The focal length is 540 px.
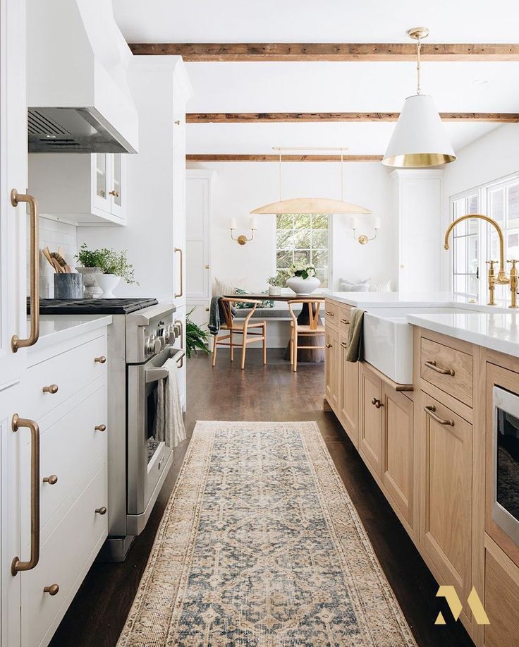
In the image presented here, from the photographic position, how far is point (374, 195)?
7906mm

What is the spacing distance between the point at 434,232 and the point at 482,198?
1.24m

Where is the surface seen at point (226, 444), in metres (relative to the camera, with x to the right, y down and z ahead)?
(-0.20, 0.73, 3.24)

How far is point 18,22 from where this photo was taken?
3.55ft

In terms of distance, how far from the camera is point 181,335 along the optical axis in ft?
12.1

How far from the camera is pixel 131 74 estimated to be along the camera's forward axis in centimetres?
345

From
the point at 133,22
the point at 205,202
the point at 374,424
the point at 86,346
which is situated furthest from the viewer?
the point at 205,202

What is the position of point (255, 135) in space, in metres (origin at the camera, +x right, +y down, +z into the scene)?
(-0.05, -2.25, 6.43)

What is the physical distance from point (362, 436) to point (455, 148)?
5.57 meters

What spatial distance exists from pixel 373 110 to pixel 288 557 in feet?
15.8

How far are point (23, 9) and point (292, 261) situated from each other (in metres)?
7.02

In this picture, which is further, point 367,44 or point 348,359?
point 367,44

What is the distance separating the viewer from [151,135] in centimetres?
347

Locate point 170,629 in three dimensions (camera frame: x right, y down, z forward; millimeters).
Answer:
(-247, 845, 1489)

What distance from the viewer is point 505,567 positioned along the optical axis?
3.71 ft

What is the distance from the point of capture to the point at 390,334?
1.99 meters

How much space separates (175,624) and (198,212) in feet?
21.0

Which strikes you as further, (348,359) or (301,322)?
(301,322)

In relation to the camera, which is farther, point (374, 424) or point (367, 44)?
point (367, 44)

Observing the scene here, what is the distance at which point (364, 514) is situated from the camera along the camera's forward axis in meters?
2.25

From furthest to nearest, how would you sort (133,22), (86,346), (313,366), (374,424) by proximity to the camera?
(313,366) → (133,22) → (374,424) → (86,346)

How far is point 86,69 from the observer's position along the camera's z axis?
1.84m

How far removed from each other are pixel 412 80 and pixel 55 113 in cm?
363
